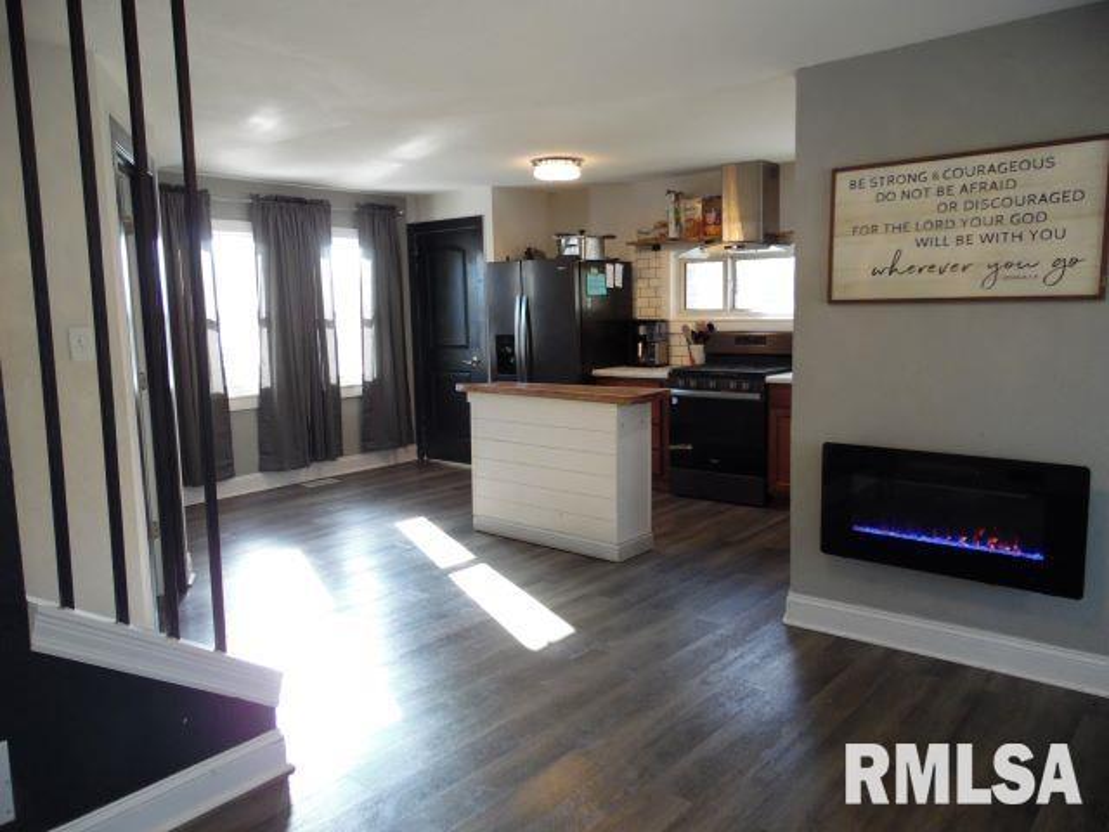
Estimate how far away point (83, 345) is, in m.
2.871
